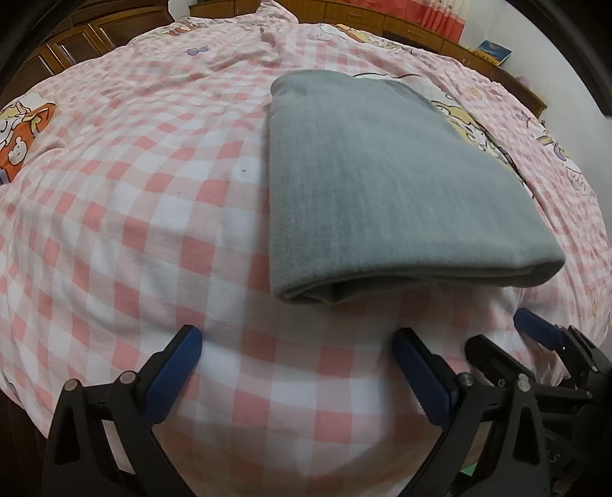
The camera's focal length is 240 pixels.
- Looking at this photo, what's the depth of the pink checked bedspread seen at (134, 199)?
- 10.6cm
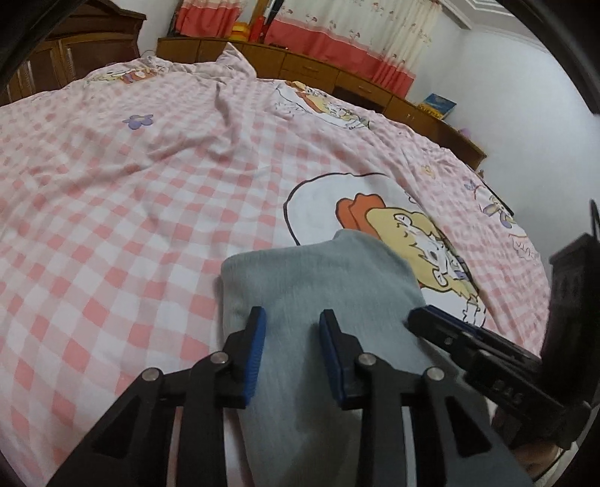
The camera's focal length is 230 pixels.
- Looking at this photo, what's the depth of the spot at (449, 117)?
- 182.3cm
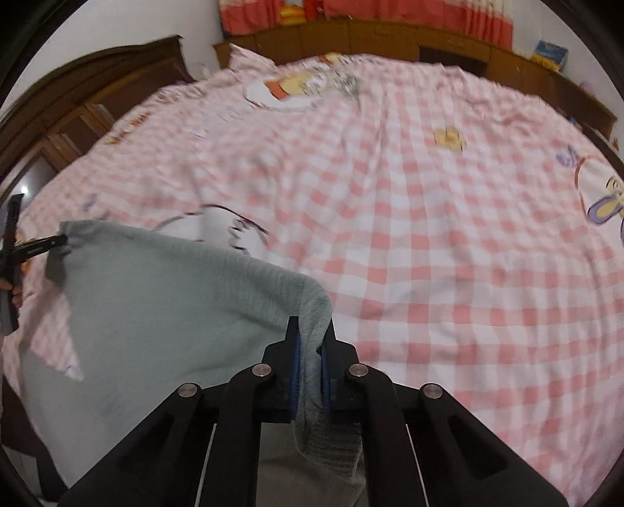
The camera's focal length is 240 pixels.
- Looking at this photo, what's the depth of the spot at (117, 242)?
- 22.7cm
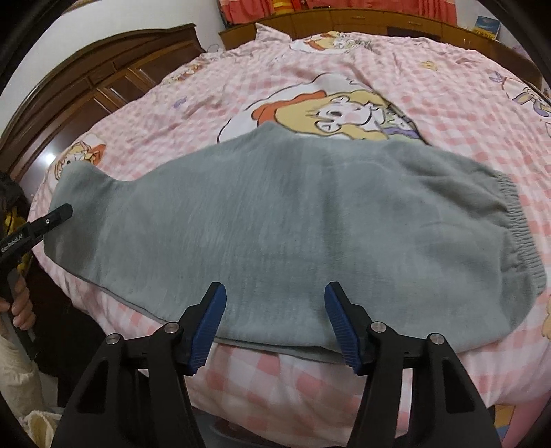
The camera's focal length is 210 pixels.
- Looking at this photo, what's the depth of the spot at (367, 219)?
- 13.7cm
